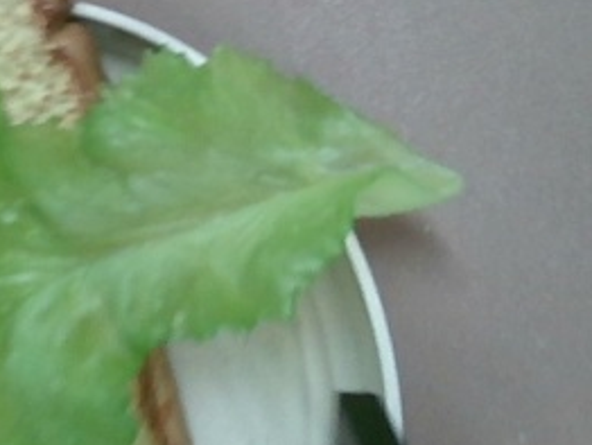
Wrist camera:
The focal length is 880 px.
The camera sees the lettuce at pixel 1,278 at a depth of seventeen centimetres.
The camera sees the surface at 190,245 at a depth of seventeen centimetres.
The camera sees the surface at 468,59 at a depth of twenty-two centimetres.
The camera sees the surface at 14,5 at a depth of eighteen centimetres.
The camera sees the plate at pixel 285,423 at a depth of twenty centimetres.
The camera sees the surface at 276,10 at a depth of twenty-two centimetres.
